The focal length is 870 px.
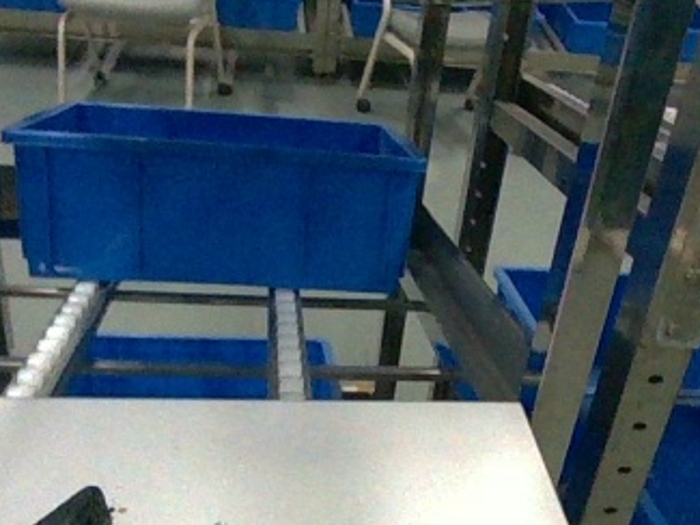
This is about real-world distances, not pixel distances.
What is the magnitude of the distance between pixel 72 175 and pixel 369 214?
340 mm

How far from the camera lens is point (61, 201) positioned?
100.3cm

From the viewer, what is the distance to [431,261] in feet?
3.797

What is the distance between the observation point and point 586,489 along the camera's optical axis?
0.738 metres

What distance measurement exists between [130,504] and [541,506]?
0.260 metres

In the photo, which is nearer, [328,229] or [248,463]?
[248,463]

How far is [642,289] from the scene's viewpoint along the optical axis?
649 millimetres

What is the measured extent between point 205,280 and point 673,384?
57.4cm

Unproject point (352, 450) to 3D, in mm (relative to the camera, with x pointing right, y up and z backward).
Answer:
(3, -129, -583)

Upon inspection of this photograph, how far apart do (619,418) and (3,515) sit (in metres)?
0.466

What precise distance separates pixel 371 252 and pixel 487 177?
323 millimetres

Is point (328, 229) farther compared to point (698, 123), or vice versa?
point (328, 229)

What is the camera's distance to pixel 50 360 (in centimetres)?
81.7

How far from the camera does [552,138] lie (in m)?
0.986

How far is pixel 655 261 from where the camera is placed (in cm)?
63.2

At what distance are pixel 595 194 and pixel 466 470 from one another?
204mm

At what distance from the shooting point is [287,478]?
1.812ft

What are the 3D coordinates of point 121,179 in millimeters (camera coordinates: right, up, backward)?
(-256, 92, -998)

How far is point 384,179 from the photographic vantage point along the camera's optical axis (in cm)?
101.8

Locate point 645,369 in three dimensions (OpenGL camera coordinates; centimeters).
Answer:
(23.6, -8.5, -66.9)
